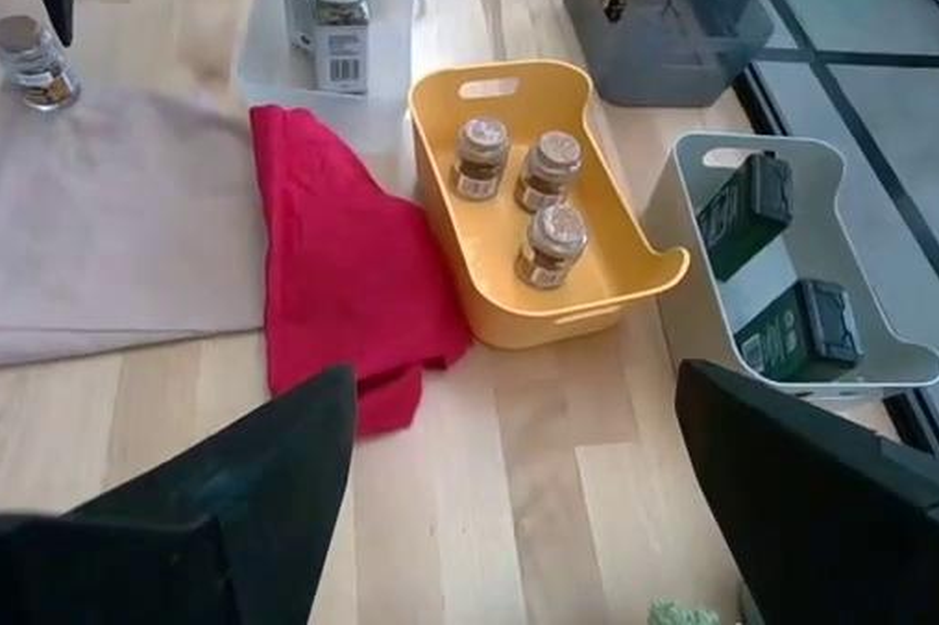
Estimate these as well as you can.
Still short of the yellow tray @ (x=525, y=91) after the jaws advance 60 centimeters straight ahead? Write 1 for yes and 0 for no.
0
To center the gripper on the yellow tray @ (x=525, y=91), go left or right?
Right
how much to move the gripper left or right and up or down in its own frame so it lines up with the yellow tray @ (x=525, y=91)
Right 4.4 centimeters, up 3.8 centimeters
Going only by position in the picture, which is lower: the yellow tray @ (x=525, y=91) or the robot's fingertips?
The robot's fingertips
